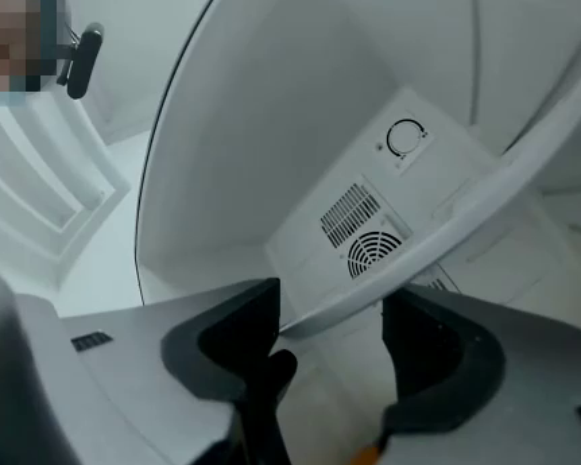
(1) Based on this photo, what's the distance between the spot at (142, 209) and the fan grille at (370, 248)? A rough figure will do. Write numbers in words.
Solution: twenty-five centimetres
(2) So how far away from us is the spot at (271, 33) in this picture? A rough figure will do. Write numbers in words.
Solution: nine centimetres
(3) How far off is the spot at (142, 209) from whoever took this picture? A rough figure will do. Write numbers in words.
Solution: nineteen centimetres
